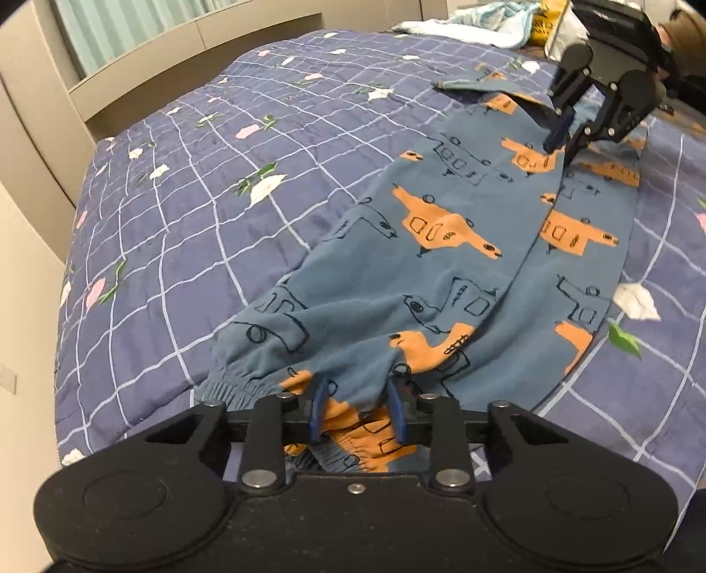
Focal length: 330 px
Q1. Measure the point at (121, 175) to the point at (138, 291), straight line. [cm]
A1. 46.4 centimeters

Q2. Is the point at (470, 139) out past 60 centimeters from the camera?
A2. no

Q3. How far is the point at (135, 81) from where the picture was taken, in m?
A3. 1.033 meters

